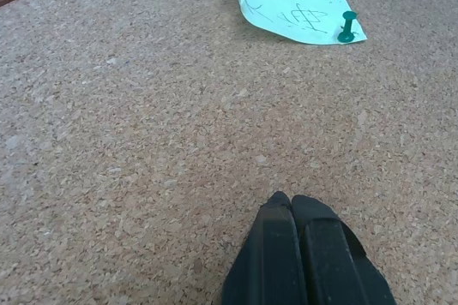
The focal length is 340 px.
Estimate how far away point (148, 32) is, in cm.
16.4
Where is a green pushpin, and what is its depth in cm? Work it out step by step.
Location: (346, 27)
Endpoints: (345, 42), (348, 10)
Size in pixels = sqrt((348 - 345)^2 + (42 - 10)^2) = 32 px
Actual size ≈ 1.5 cm
Depth = focal length * actual size / size in pixels = 340 * 1.5 / 32 = 15.9 cm
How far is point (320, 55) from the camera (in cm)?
16.0
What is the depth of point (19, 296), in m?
0.09
